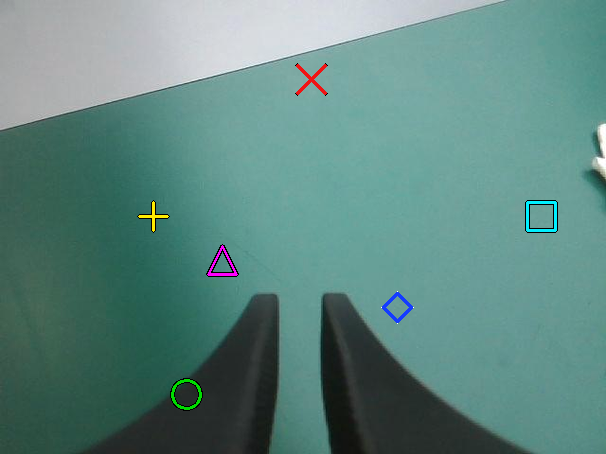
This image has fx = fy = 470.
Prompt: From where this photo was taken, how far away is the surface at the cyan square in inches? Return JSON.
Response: {"value_in": 20.6}

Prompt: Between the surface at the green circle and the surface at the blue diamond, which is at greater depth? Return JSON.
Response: {"value": "surface at the blue diamond"}

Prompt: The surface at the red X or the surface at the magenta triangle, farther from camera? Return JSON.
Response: {"value": "surface at the red X"}

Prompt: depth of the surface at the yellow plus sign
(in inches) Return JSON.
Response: {"value_in": 20.6}

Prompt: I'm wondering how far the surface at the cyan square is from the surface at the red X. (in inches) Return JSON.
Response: {"value_in": 12.9}

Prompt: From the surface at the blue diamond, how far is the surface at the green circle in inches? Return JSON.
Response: {"value_in": 16.5}

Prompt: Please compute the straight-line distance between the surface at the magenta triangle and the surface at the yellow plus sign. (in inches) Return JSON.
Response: {"value_in": 3.8}

